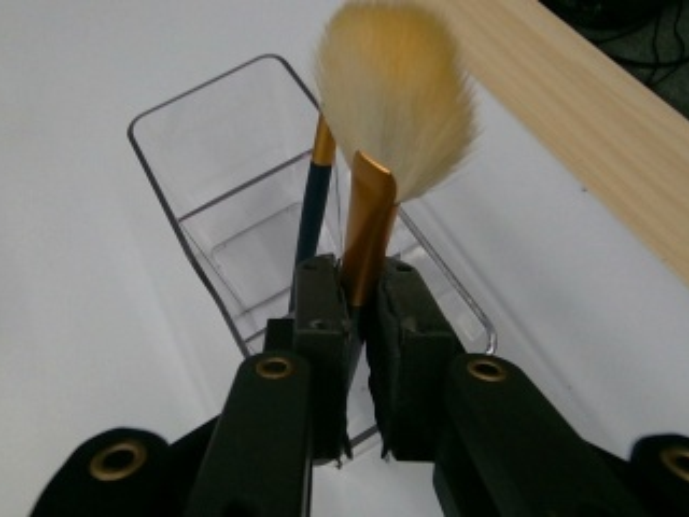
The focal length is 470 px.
- Is the makeup brush at (369, 216) or the wooden strip at (625, 138) the nearer one?
- The makeup brush.
- Tell me the distance from the camera to the spot at (541, 67).
- About 33.3 cm.
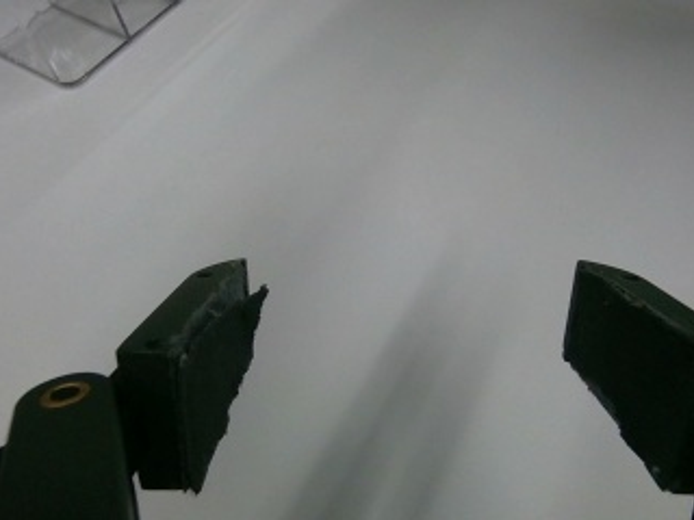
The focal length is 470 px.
- Is the organiser at (72, 42) or the spot at (209, 187) the nearer one?
- The spot at (209, 187).
- Tell me the distance from the camera to the spot at (135, 258).
- About 20.1 cm.
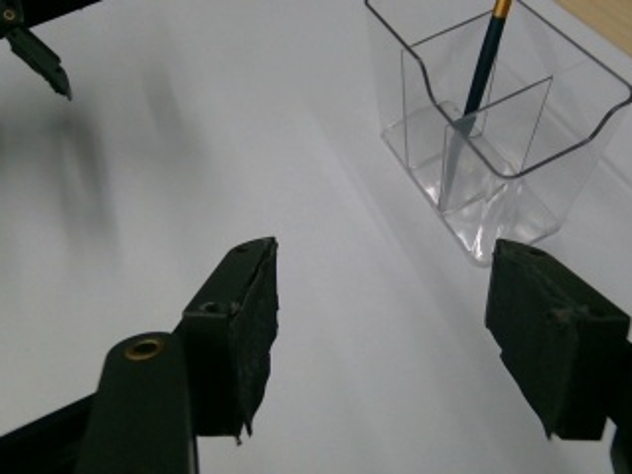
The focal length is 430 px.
- Is the brush at (484, 64) or the spot at (585, 81) the nearer one?
- The spot at (585, 81).
- Tell me the distance from the camera to the spot at (553, 407).
- About 6.9 cm.
